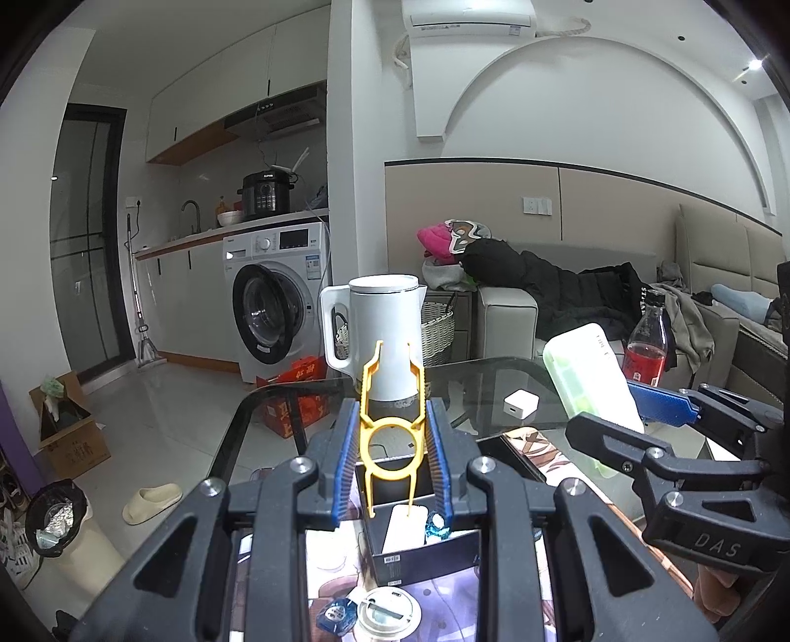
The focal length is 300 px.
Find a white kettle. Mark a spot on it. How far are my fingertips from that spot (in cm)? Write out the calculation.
Where the fingertips would meet: at (392, 407), depth ≈ 13.1 cm
White kettle: at (382, 306), depth ≈ 52.7 cm
Ahead = object depth - fingertip depth = 52.7 - 13.1 = 39.6 cm
Right of the fingertips ≈ -1.8 cm
Down from the fingertips ≈ -7.4 cm
Straight-line distance = √(ahead² + right² + down²) = √(39.6² + (-1.8)² + (-7.4)²) = 40.3 cm
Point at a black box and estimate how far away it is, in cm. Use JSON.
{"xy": [451, 556], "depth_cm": 20.7}
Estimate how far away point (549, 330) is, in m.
1.02
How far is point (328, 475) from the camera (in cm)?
7.7
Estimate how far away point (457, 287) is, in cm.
137.4
